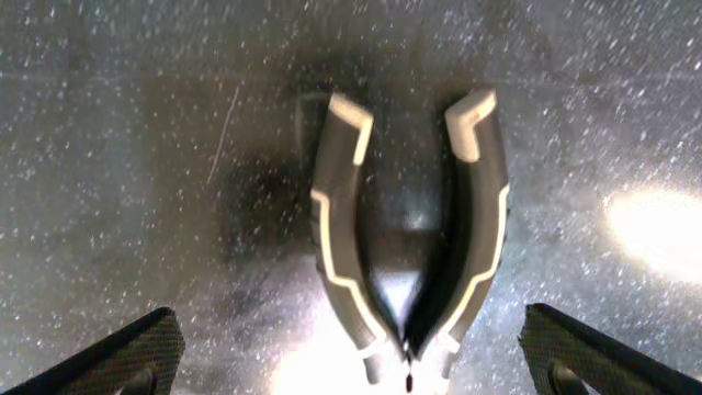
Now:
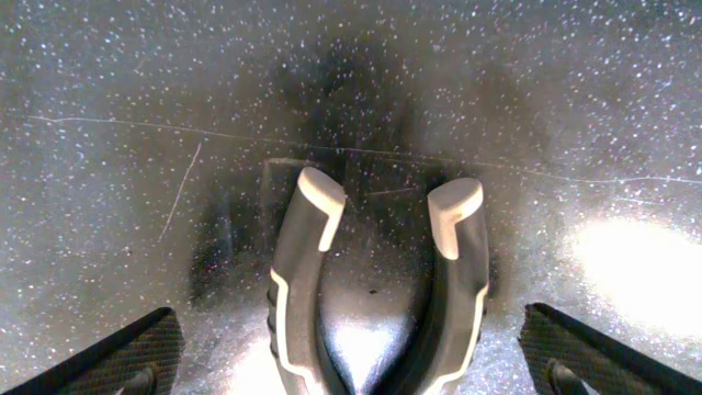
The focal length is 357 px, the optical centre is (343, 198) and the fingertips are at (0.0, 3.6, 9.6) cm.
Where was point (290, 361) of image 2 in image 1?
[336, 274]
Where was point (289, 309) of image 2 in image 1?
[331, 223]
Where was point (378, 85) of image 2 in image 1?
[391, 14]
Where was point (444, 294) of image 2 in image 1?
[469, 199]
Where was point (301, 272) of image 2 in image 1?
[340, 186]
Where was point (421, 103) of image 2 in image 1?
[431, 28]
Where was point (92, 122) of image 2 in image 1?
[143, 77]
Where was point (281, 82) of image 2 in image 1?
[305, 20]
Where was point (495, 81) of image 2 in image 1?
[496, 0]
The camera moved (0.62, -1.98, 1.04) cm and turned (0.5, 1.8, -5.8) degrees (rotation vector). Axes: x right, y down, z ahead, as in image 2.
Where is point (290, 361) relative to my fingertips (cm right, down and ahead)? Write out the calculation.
Same point in image 1: (336, 274)
Lens distortion: small
Without the rotation = (336, 274) rotated by (-0.5, -1.8, 5.8) degrees = (317, 276)
Parallax in y = 276 - 361 = -85 px
Pixels from centre = 276 - 198 = 78 px
Depth = (focal length * move down - pixels from centre * move ahead) / parallax = (357 * (-1.98) - 78 * 1.04) / (-85) = (-706.86 - 81.12) / (-85) = -787.98 / (-85) = 9.3 cm
Right of the camera = (x - centre x) * depth / focal length = (290 - 343) * 9.3 / 357 = -1.4 cm
Down from the camera = (y - centre y) * depth / focal length = (361 - 198) * 9.3 / 357 = 4.2 cm
Offset = (right, down, depth) - fingertips = (-1.4, 4.2, 9.3) - (0.0, 3.6, 9.6) = (-1.4, 0.6, -0.3) cm
Between the fingers? yes
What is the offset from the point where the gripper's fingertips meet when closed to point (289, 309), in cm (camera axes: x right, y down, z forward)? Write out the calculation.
Same point in image 1: (331, 223)
Lens distortion: small
Without the rotation = (331, 223) rotated by (-0.5, -1.8, 5.8) degrees = (317, 224)
Parallax in y = 224 - 309 = -85 px
Pixels from centre = 224 - 198 = 26 px
Depth = (focal length * move down - pixels from centre * move ahead) / parallax = (357 * (-1.98) - 26 * 1.04) / (-85) = (-706.86 - 27.04) / (-85) = -733.9 / (-85) = 8.6 cm
Right of the camera = (x - centre x) * depth / focal length = (289 - 343) * 8.6 / 357 = -1.3 cm
Down from the camera = (y - centre y) * depth / focal length = (309 - 198) * 8.6 / 357 = 2.7 cm
Offset = (right, down, depth) - fingertips = (-1.3, 2.7, 8.6) - (0.0, 3.6, 9.6) = (-1.3, -0.9, -1.0) cm
Between the fingers? maybe
